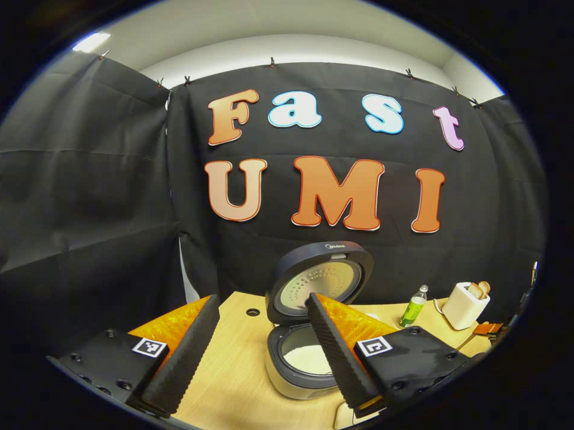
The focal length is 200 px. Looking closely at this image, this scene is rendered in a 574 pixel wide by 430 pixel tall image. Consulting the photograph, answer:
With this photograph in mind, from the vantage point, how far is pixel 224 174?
33.81 inches

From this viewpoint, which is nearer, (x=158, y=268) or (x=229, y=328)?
(x=229, y=328)

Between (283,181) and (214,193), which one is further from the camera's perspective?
(214,193)

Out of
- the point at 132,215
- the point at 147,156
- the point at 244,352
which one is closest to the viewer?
the point at 244,352

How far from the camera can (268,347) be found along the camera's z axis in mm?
332

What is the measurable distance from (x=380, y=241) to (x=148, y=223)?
3.464 ft

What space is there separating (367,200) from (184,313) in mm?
741

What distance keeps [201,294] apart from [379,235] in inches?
42.96

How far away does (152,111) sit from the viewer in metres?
0.727

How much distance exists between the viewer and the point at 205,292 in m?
1.054

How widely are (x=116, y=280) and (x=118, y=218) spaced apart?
0.308 m

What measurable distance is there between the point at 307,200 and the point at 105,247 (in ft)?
2.826

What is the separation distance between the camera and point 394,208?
2.275ft

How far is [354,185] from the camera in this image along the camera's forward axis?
0.717 meters

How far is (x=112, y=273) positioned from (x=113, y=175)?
47.8 centimetres

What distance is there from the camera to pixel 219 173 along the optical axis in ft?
2.840

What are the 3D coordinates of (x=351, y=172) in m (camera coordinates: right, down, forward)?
(0.258, -0.187, 0.713)

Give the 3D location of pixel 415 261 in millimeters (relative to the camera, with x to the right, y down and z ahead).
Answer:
(586, 228, 692)

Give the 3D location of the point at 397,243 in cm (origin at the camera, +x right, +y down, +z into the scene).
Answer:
(47.1, 13.1, 70.7)

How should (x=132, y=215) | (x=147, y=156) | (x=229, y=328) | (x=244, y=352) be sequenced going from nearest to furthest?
1. (x=244, y=352)
2. (x=229, y=328)
3. (x=132, y=215)
4. (x=147, y=156)

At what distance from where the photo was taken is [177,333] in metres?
0.074

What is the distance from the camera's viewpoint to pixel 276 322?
398 millimetres
